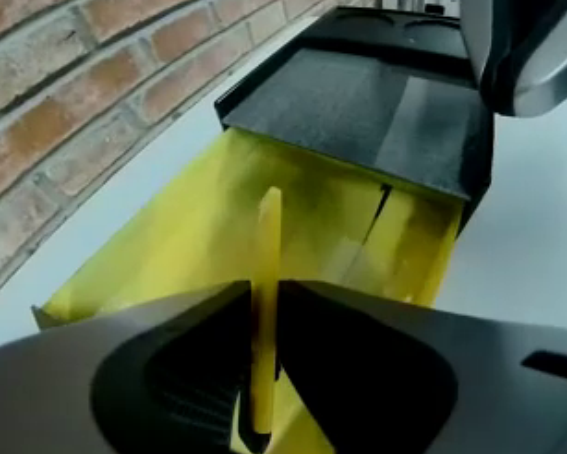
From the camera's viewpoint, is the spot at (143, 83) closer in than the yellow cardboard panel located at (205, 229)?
No.
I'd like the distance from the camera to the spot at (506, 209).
~203 mm.
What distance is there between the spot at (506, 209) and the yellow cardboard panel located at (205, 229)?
~251 mm.
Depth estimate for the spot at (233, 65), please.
~379 mm.
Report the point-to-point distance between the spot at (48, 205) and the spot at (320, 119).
~288 mm.
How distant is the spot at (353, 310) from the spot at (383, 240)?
~135 mm.
